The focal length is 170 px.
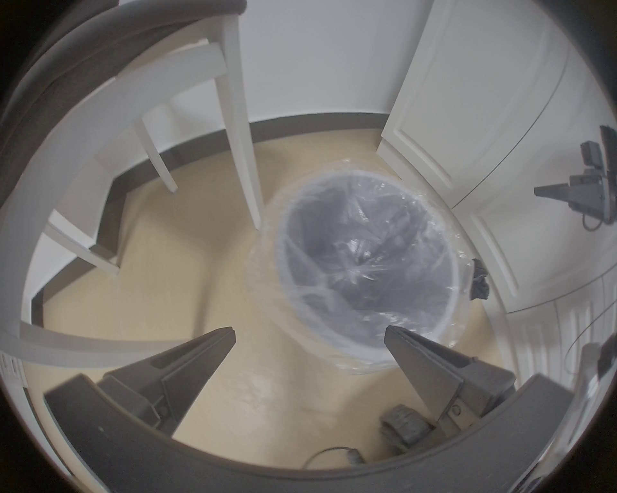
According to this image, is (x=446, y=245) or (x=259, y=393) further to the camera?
(x=259, y=393)

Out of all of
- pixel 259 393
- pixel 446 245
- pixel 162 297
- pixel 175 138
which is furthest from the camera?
pixel 175 138

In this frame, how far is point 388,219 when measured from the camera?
0.233 metres

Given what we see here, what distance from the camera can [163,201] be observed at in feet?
1.449

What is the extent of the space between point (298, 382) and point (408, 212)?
1.257ft

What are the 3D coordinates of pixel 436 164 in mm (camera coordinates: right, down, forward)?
(412, -265, 419)

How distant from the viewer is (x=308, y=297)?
0.140 metres

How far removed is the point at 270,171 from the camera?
0.529 meters

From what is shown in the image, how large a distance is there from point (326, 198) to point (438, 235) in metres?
0.162

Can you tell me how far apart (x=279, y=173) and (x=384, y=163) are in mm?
443

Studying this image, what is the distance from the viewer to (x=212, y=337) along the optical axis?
7.4 cm

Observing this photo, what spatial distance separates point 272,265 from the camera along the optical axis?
14.8 cm

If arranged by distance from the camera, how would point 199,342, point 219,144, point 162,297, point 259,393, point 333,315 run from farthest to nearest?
point 219,144 > point 162,297 > point 259,393 > point 333,315 > point 199,342

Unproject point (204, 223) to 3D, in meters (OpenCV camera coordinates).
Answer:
(-0.291, -0.065, 0.422)

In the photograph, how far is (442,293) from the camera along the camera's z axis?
15.9cm

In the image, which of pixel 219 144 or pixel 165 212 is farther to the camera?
pixel 219 144

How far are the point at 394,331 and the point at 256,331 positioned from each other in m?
0.323

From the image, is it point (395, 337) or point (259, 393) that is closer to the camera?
point (395, 337)

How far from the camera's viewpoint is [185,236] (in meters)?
0.400

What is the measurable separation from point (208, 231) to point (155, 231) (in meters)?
0.195

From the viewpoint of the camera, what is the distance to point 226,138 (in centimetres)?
51.8

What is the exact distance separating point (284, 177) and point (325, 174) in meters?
0.369

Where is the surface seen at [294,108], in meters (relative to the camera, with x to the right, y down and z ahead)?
(-0.054, -0.539, 0.533)
